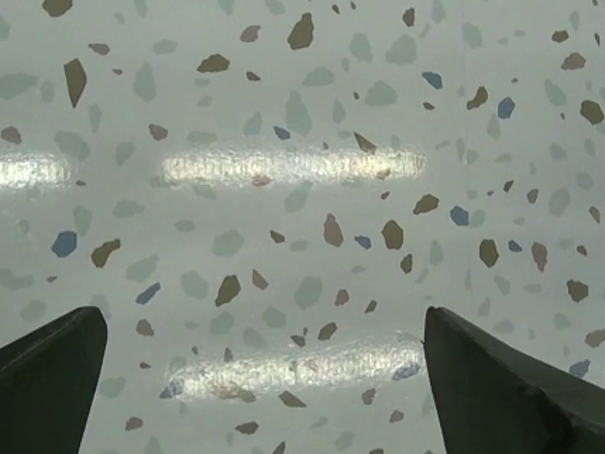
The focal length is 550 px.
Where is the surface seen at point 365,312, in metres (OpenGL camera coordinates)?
(0.040, -0.054, -0.351)

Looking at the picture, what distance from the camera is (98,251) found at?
30.8 centimetres

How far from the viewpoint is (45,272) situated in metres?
0.301

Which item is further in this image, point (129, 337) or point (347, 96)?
point (347, 96)

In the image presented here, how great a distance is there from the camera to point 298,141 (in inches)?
13.30

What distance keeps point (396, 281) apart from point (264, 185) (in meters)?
0.106

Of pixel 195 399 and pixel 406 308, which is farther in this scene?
pixel 406 308

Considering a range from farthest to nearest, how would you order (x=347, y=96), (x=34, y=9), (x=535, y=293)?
(x=535, y=293)
(x=347, y=96)
(x=34, y=9)

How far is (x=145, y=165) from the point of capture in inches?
12.37

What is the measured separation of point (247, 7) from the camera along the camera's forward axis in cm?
32.9

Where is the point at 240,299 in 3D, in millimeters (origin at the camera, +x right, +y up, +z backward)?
(-37, -44, -329)

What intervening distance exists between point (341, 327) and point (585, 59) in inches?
10.18

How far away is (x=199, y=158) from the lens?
1.057 ft

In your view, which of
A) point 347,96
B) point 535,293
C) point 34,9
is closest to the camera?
point 34,9

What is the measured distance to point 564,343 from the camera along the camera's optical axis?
0.390 meters

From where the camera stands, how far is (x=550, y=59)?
1.262ft

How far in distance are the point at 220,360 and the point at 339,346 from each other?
0.074 meters

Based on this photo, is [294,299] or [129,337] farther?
[294,299]

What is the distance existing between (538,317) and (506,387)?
1.047ft

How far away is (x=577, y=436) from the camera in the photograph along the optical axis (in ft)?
0.238

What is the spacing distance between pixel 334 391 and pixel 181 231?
0.453 ft

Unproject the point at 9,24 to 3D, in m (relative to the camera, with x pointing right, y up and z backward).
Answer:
(-0.160, 0.110, -0.294)

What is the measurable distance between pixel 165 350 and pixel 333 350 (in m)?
0.103
